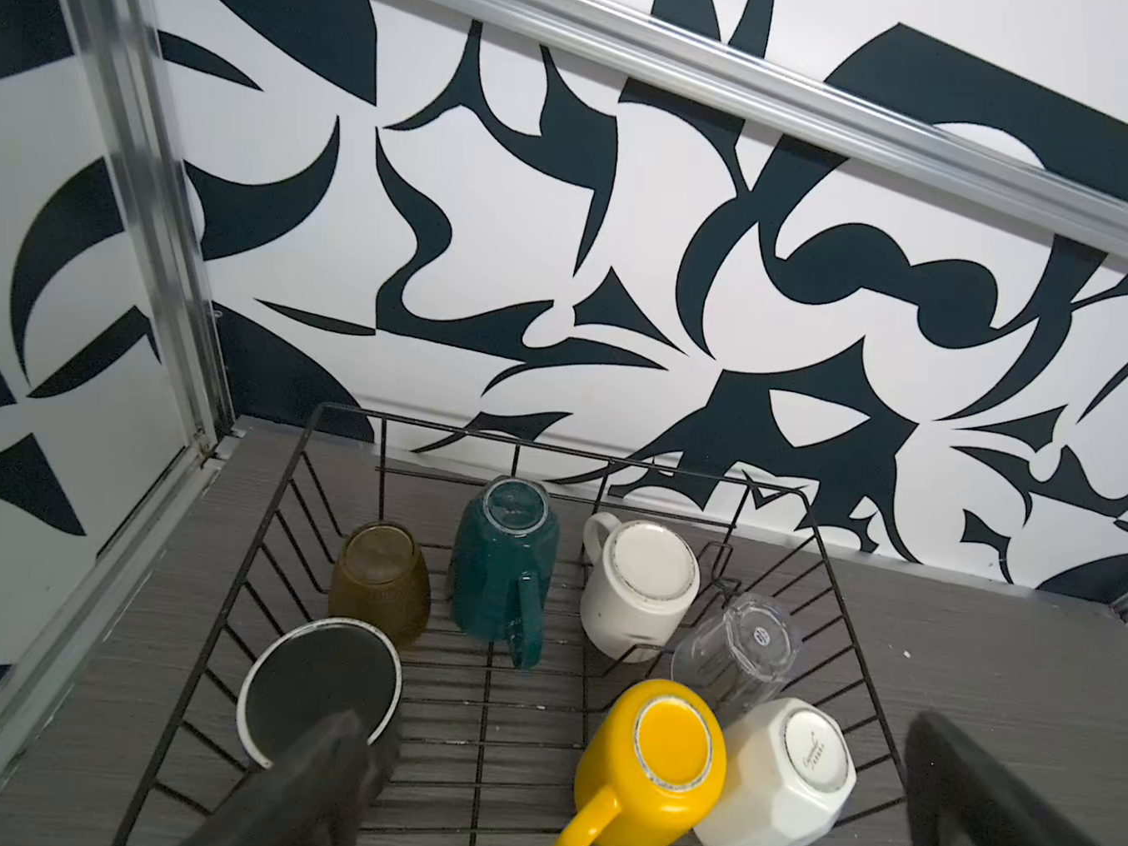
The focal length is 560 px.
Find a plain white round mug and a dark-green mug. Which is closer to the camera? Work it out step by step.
Plain white round mug: pixel (644, 582), depth ≈ 43.1 cm
Dark-green mug: pixel (505, 547), depth ≈ 38.8 cm
Comparison: 38.8 < 43.1
Closer to the camera: dark-green mug
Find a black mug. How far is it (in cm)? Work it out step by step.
Pixel: (333, 669)
Opposite edges: (246, 675), (396, 718)
Size in the image = √((396 - 246)² + (718 - 675)²) = 156 px
Real size ≈ 8.3 cm
Distance = focal length · real size / size in the image = 560 · 8.3 / 156 = 29.8 cm
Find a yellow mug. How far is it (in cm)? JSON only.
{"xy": [649, 776], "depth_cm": 31.9}
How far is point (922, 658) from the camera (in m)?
0.626
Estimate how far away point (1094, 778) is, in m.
0.584
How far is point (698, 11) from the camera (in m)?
0.371
